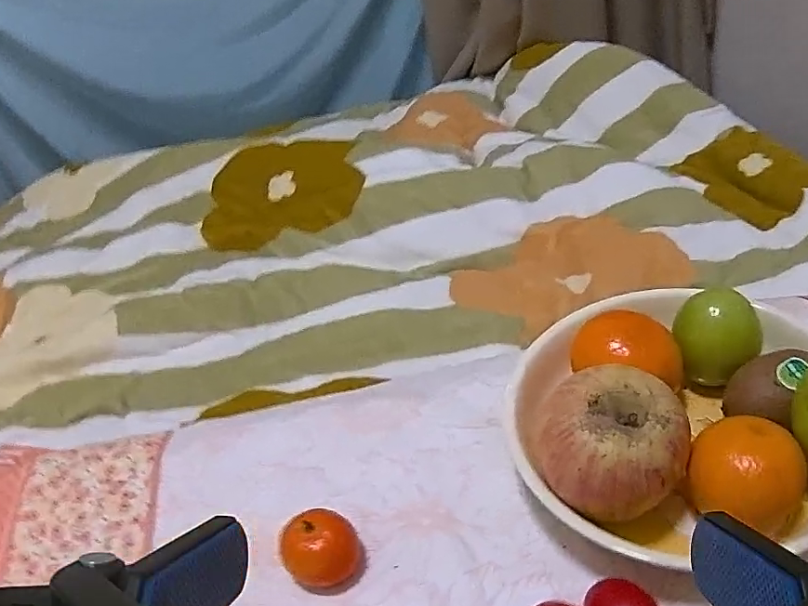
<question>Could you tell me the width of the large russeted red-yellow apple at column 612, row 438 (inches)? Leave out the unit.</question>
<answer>2.7</answer>
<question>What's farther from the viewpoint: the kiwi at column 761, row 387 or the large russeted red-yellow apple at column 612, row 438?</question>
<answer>kiwi</answer>
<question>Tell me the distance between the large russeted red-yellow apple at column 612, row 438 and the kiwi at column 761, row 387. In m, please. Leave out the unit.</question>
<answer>0.105</answer>
